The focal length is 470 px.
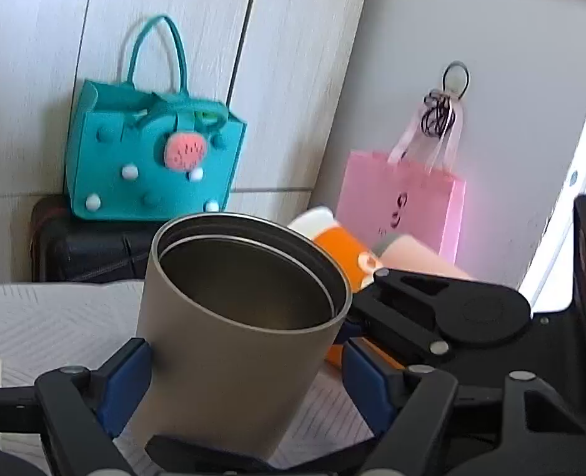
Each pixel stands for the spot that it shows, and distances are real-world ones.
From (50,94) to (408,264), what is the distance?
705 millimetres

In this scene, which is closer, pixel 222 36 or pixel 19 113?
pixel 19 113

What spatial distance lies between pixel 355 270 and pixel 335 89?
992mm

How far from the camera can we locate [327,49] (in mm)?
1110

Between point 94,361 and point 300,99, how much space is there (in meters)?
0.991

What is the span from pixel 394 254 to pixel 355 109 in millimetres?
887

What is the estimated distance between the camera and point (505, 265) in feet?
2.847

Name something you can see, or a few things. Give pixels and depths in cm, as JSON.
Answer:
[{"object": "pink bag", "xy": [400, 202], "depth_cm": 100.3}, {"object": "teal bag", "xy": [156, 164], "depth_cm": 73.4}, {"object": "tan metal cup", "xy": [237, 333], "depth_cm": 13.7}, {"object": "pink cup", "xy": [412, 252], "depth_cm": 39.4}, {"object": "grey striped cloth", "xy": [37, 314], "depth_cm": 25.8}]

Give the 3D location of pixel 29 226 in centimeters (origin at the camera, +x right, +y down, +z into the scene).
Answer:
(-52.0, -2.4, 81.8)

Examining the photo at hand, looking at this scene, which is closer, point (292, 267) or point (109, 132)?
point (292, 267)

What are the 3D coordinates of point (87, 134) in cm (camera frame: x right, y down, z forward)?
(-31.0, -16.0, 65.1)

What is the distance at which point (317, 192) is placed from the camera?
1304 millimetres

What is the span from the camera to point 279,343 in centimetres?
14.1

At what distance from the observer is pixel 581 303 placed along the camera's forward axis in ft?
0.456

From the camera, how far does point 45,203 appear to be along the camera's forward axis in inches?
30.61

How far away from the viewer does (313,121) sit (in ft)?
3.921

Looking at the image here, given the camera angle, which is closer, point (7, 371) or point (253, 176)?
point (7, 371)

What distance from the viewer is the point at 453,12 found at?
3.081ft
